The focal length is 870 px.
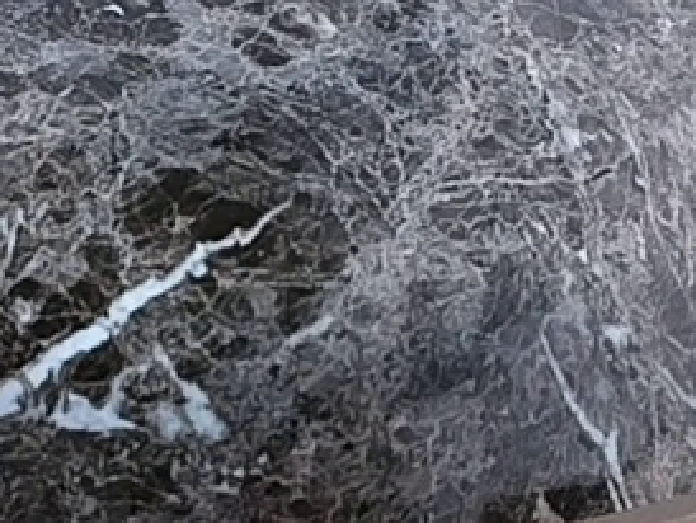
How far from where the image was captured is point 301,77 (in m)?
0.273

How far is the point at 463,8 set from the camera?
331 millimetres

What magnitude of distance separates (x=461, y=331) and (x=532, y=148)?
0.291 ft

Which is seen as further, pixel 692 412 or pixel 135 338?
pixel 692 412

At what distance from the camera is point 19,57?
224 mm

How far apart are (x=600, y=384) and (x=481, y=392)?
55mm

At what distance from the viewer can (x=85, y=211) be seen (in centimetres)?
21.8

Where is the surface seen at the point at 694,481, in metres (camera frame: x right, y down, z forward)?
(0.131, 0.080, 0.301)

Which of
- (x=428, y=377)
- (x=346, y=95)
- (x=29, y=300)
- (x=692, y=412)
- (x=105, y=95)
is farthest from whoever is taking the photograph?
(x=692, y=412)

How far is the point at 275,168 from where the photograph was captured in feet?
0.834

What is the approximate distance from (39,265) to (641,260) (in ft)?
0.745

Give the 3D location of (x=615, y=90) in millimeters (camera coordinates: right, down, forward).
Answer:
(117, -76, 366)

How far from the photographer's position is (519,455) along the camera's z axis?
0.858ft

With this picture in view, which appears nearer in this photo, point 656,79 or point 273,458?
point 273,458

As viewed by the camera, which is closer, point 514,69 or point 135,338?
point 135,338

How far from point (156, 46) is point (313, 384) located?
10.9 centimetres

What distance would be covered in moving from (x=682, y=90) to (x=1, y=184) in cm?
32.1

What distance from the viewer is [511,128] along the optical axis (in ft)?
1.039

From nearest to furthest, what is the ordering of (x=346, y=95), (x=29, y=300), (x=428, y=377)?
(x=29, y=300) < (x=428, y=377) < (x=346, y=95)

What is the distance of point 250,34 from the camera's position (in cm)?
26.9

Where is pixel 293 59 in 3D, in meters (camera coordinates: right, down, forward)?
(-0.017, -0.065, 0.274)

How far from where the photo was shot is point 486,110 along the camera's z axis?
1.028 ft
